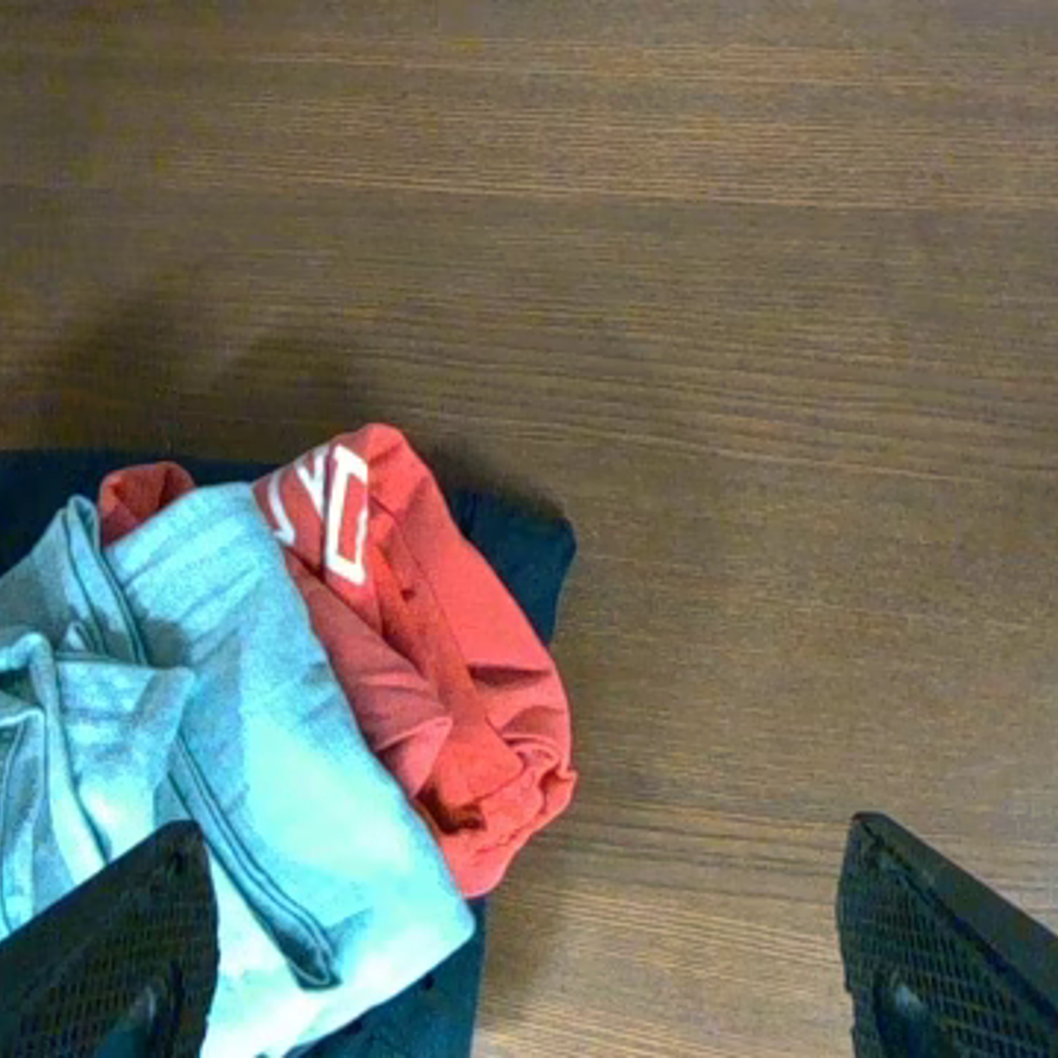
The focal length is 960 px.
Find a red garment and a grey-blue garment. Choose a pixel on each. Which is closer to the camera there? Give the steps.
Red garment: pixel (430, 642), depth ≈ 33.1 cm
Grey-blue garment: pixel (116, 703), depth ≈ 26.9 cm
Depths: 26.9 < 33.1
Answer: grey-blue garment
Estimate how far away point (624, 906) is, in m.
0.372
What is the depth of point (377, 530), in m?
0.339
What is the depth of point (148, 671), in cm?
27.2
